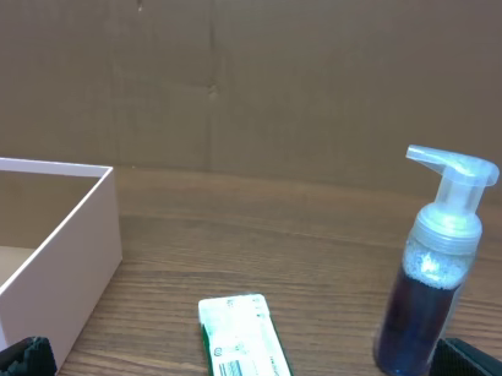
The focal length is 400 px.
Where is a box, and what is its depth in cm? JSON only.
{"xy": [249, 370], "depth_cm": 27.2}
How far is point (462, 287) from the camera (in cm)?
26.8
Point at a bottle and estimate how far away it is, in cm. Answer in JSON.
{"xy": [440, 250], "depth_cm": 26.2}
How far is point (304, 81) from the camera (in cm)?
54.7
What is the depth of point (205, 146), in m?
0.611
